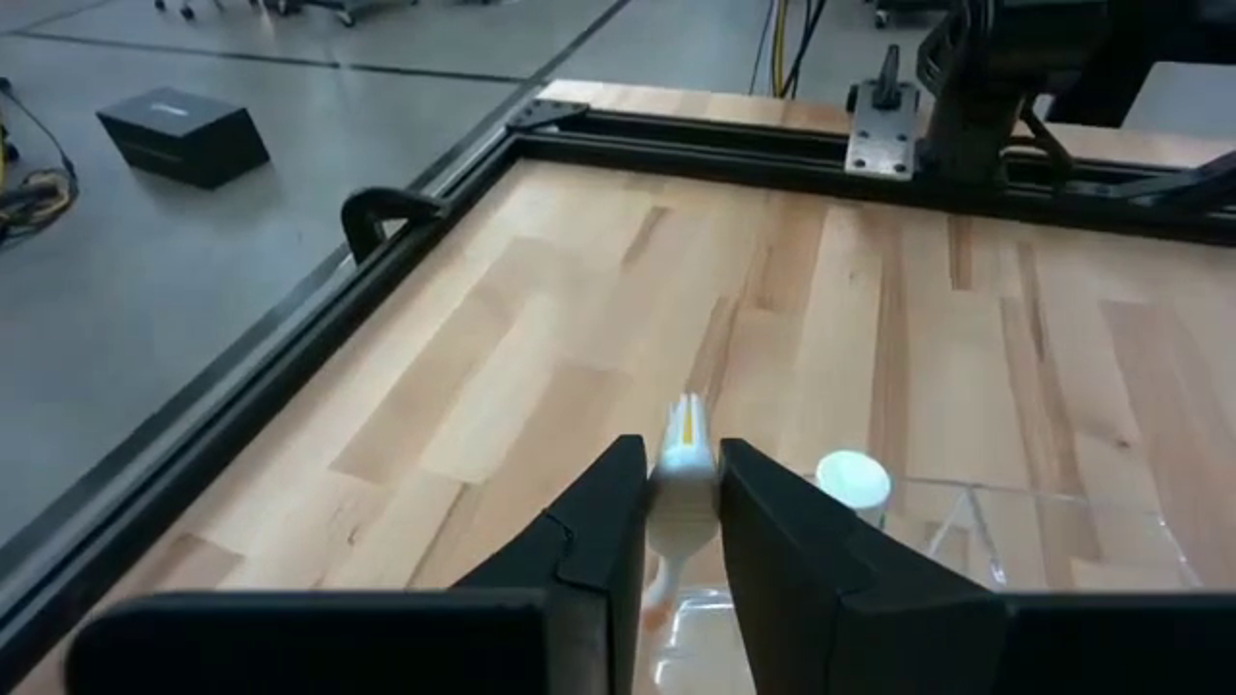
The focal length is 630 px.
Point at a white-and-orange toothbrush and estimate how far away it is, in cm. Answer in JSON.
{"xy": [684, 524], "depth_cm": 10.4}
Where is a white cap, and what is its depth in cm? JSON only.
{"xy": [852, 475], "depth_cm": 19.8}
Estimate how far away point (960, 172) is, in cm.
46.0
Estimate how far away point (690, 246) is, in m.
0.452
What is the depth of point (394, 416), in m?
0.349
